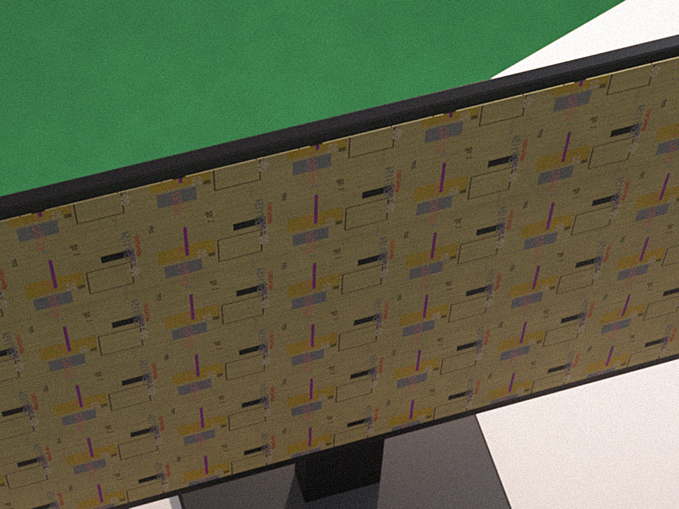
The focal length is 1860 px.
> What's the depth to the spot at pixel (308, 505)?
1.29 m
> What's the depth to the spot at pixel (529, 415)?
1.34 m
> What's the depth to the spot at pixel (630, 81)?
0.93 m
> What's the depth to the spot at pixel (451, 445)?
1.32 m
> What's the depth to the spot at pixel (648, 30)?
1.52 m
> What's the depth to the spot at pixel (111, 449)?
1.11 m
> What's the straight distance from the spot at pixel (648, 30) over to the spot at pixel (529, 415)?
0.37 m
> Let me know the depth of the spot at pixel (146, 305).
0.97 m
